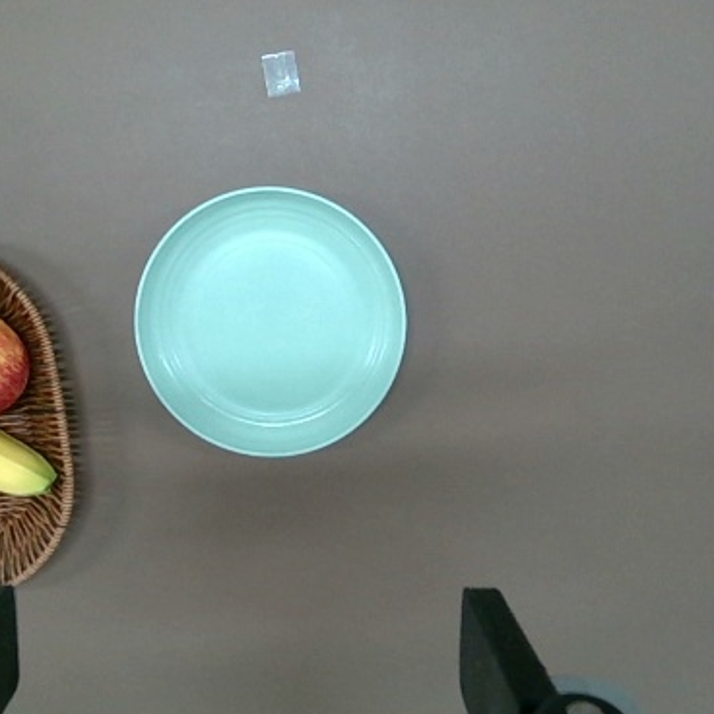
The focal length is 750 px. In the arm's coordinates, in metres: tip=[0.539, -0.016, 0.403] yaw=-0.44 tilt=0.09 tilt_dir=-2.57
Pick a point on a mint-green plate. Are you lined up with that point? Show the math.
Mint-green plate: at (272, 321)
Spot straight below the gripper: (303, 311)
Error right in the picture ~ -0.023 m
Error up in the picture ~ -0.006 m
Picture right, in the arm's axes = (cos(yaw), sin(yaw)) = (cos(-0.44), sin(-0.44)) = (0.905, -0.426)
Picture up, in the arm's axes = (-sin(yaw), cos(yaw)) = (0.426, 0.905)
Move = error right * picture right + error up * picture up = -0.023 * (0.905, -0.426) + (-0.006) * (0.426, 0.905) = (-0.023, 0.004) m
Goal = tip + move = (0.539, -0.016) + (-0.023, 0.004) = (0.516, -0.012) m
Distance to move = sqrt((-0.023)**2 + 0.004**2) = 0.023 m
Lined up (within 0.02 m)? 0.023 >= 0.02, so no
